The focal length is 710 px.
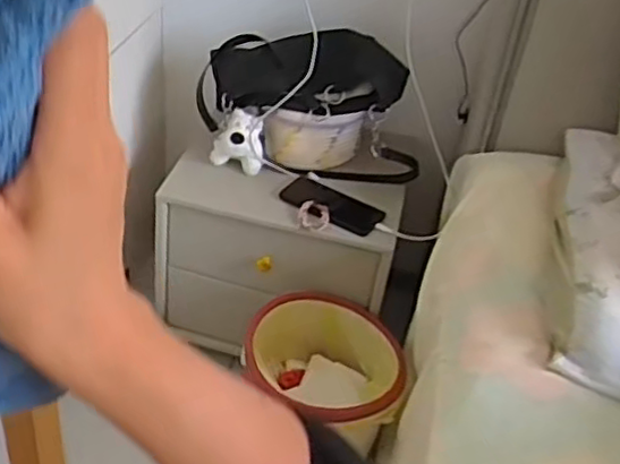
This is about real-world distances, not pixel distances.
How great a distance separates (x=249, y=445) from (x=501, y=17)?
3.442 ft

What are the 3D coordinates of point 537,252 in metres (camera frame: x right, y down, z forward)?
(0.290, 0.024, 1.040)

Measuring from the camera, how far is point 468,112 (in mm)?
1330

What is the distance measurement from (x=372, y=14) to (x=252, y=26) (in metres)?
0.206

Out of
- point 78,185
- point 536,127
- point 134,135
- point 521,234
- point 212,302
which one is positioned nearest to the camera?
point 78,185

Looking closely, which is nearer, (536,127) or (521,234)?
(521,234)

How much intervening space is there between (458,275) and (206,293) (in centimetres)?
46.0

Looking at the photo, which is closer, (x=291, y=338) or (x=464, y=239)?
(x=464, y=239)

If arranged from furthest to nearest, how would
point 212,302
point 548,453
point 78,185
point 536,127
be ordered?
point 212,302 → point 536,127 → point 548,453 → point 78,185

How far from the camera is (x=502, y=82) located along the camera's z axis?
1.219 meters

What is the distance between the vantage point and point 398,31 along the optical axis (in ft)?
4.052

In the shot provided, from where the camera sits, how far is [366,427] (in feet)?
3.831

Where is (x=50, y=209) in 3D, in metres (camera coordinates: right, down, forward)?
(-0.083, -0.007, 0.217)

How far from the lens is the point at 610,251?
1019 mm

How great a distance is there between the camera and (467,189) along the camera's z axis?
3.874 ft

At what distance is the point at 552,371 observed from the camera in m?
0.923

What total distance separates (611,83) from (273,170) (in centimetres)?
52.8

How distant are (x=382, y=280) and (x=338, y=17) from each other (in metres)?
0.464

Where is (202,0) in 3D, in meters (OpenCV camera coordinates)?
(-0.199, -0.429, 1.285)

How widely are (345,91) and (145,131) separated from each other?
0.493 meters

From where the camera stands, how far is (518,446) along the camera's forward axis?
0.878 meters

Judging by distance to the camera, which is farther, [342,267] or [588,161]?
[342,267]

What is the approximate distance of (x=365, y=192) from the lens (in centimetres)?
133.0
